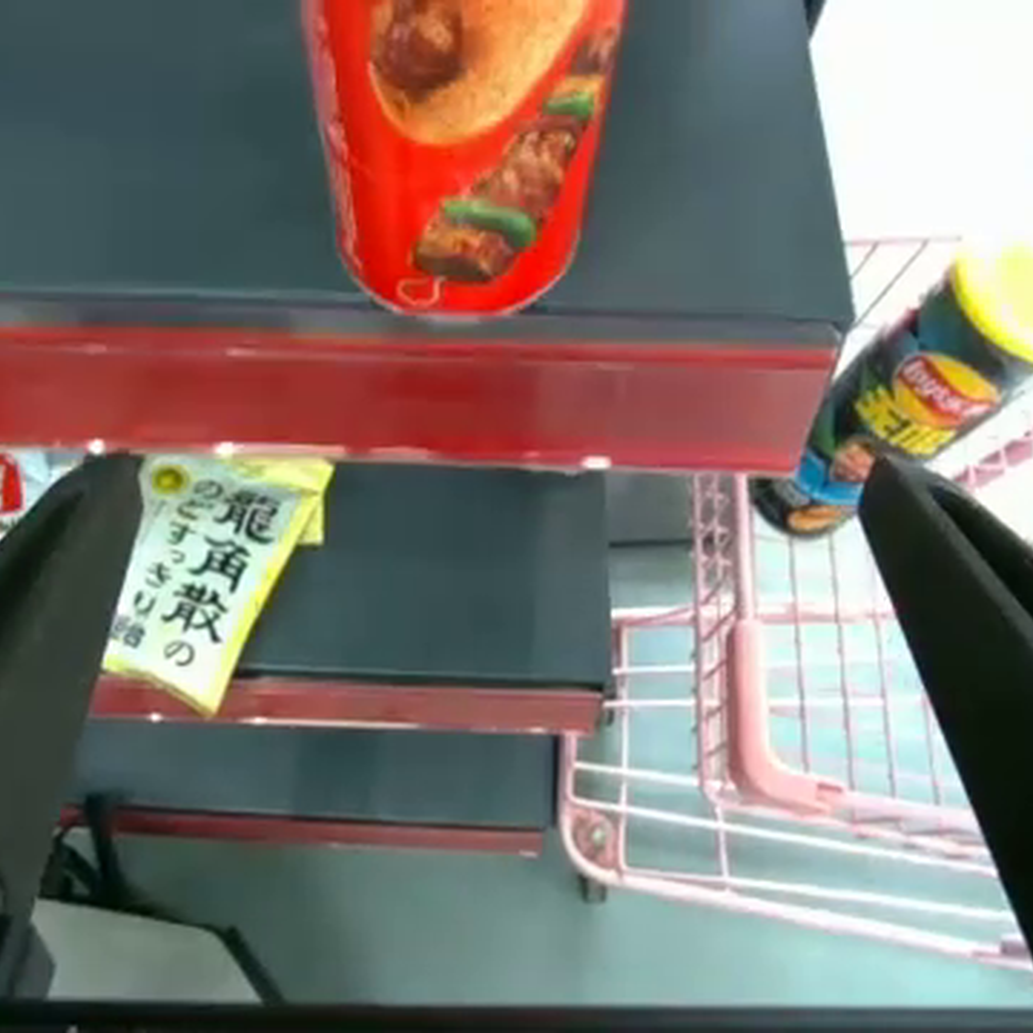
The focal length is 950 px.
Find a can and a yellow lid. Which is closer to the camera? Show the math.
Can: pixel (463, 84), depth: about 17.6 cm
Yellow lid: pixel (1031, 299), depth: about 38.9 cm
Depths: 17.6 < 38.9
Closer: can
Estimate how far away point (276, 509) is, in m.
0.658
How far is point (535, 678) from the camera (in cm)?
63.1
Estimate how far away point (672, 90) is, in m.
0.280
